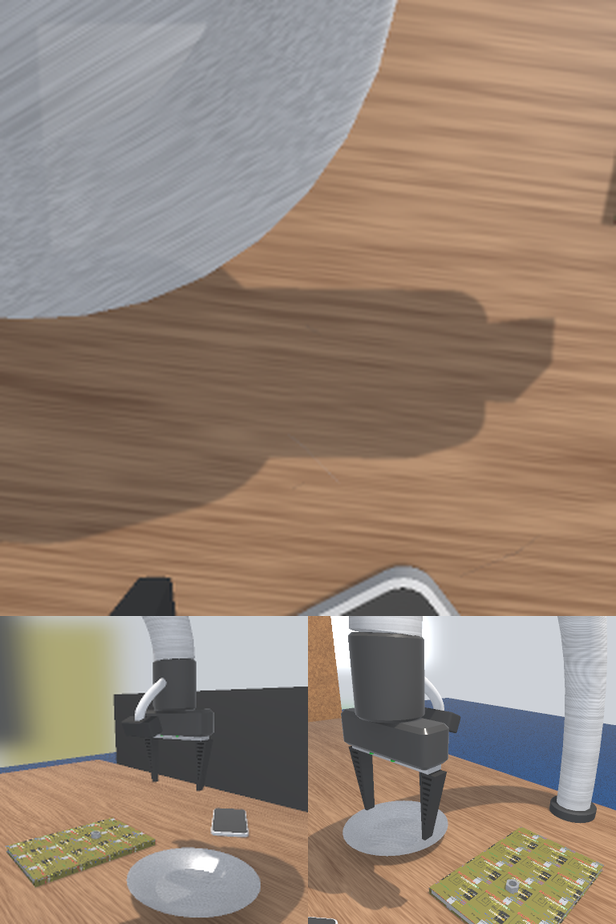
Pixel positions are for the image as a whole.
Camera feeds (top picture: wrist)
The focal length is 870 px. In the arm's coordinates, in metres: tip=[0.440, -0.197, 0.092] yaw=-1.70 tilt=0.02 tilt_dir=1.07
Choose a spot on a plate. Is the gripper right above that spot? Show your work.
Plate: pixel (87, 56)
Where the gripper would land: (488, 309)
Offset right in the picture ≈ -0.091 m
Offset up in the picture ≈ 0.062 m
Picture right, in the arm's axes = (cos(yaw), sin(yaw)) = (cos(-1.70), sin(-1.70)) = (-0.129, -0.992)
Picture up, in the arm's axes = (-sin(yaw), cos(yaw)) = (0.992, -0.129)
Move = offset right · picture right + offset up · picture up = -0.091 · (-0.129, -0.992) + 0.062 · (0.992, -0.129) = (0.073, 0.082) m
New position = tip + move = (0.440, -0.197) + (0.073, 0.082) = (0.513, -0.115) m
Length of the move = √(0.073² + 0.082²) = 0.110 m
Lined up (within 0.02 m)? 0.110 ≥ 0.02, so no
